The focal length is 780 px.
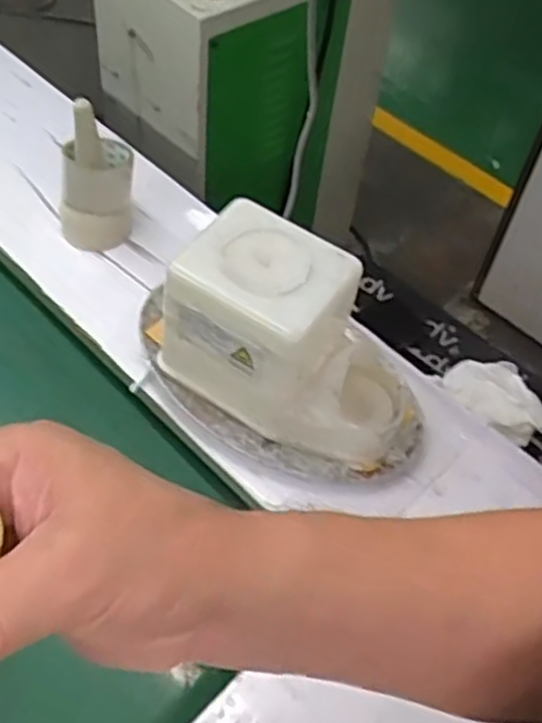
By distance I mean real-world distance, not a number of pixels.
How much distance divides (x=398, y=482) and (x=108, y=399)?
32.1 centimetres

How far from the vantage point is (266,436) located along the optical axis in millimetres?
789

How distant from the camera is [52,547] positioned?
9.56 inches

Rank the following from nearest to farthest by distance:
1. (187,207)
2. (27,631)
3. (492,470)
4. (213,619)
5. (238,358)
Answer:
(27,631) → (213,619) → (238,358) → (492,470) → (187,207)

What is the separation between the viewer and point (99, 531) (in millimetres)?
246

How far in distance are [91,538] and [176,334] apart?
0.524 meters

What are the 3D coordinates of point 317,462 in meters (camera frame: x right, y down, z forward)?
(0.046, 0.099, 0.780)

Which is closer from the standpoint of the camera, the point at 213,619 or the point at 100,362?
the point at 213,619

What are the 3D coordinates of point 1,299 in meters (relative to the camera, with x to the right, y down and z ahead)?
(-0.328, -0.075, 0.934)

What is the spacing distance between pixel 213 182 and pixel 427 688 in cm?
148.5

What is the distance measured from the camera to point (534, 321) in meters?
1.746

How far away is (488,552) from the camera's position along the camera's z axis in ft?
1.155

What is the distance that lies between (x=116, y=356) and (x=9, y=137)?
16.77 inches

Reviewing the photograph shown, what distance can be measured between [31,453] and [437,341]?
32.79 inches

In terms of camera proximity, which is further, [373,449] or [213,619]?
[373,449]

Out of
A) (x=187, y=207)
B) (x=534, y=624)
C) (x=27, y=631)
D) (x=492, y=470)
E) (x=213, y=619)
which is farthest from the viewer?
(x=187, y=207)

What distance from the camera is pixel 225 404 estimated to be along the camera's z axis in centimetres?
79.1

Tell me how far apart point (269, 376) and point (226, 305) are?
0.078 metres

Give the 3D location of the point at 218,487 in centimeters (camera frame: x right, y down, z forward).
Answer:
(-5.6, 13.0, 82.3)

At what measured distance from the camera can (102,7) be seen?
4.230 feet

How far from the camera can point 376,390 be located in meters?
0.790

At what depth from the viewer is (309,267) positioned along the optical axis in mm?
715

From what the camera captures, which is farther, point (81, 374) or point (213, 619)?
point (81, 374)
